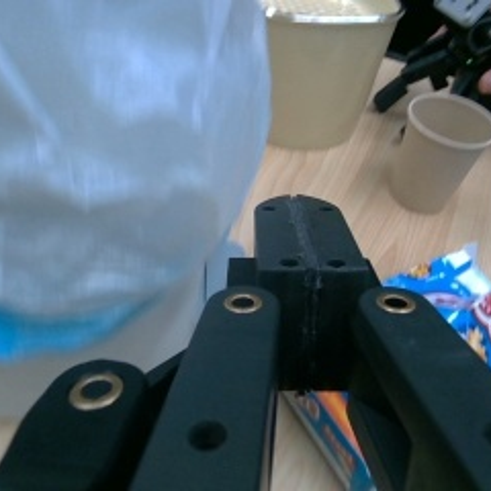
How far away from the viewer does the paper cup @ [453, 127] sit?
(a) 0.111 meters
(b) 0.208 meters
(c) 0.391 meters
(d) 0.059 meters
c

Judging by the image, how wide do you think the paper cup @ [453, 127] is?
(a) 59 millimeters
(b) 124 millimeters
a

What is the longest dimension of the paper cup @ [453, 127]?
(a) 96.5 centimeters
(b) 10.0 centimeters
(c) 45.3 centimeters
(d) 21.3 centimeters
b

